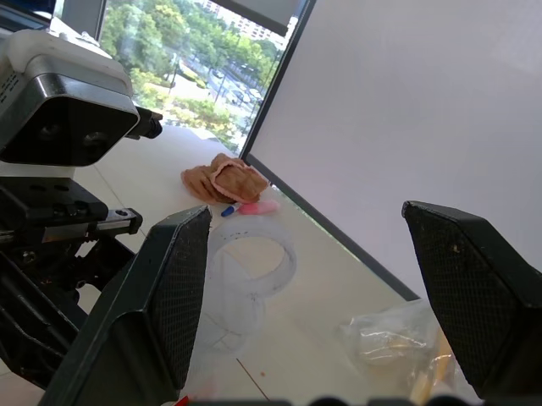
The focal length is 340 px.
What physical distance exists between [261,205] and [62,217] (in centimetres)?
56.0

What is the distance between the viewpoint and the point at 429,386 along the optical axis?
1.187 feet

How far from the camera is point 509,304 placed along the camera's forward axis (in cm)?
6.0

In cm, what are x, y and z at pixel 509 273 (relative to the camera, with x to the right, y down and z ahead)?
(4.7, 1.4, 6.3)

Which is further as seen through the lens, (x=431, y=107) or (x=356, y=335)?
(x=431, y=107)

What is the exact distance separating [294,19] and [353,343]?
80.7 cm

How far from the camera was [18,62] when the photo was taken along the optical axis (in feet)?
0.356

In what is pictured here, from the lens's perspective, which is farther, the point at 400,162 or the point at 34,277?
the point at 400,162

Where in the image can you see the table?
(318, 316)

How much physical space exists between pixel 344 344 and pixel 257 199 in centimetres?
32.8

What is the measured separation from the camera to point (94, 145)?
0.137m

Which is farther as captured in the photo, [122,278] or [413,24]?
[413,24]

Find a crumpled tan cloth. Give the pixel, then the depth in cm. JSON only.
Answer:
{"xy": [222, 180], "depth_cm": 60.3}

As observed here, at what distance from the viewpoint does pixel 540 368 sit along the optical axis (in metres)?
0.060

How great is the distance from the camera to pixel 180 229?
7.7 centimetres

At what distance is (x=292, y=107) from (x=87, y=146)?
801 millimetres

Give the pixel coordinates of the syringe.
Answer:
(251, 263)

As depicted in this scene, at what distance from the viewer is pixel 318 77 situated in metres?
0.830

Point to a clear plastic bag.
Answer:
(392, 344)

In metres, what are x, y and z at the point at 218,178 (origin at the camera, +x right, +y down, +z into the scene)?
(-0.085, -0.041, 0.600)

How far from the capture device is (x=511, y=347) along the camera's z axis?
6.1 cm
